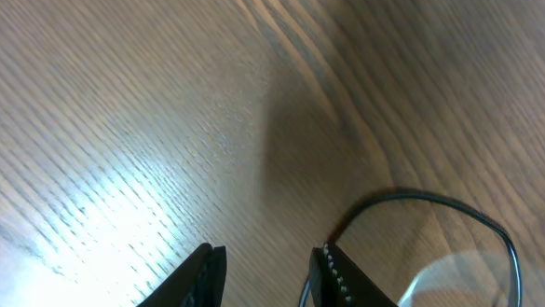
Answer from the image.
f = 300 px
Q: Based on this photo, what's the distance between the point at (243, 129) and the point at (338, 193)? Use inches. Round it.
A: That's roughly 3 inches.
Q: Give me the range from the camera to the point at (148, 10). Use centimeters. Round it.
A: Roughly 17 centimeters.
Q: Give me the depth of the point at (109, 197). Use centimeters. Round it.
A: 18 centimeters.
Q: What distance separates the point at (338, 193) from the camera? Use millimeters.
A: 198 millimeters from the camera.
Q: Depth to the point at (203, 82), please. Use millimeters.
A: Maybe 181 millimeters.
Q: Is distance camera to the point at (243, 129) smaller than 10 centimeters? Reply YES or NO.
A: NO
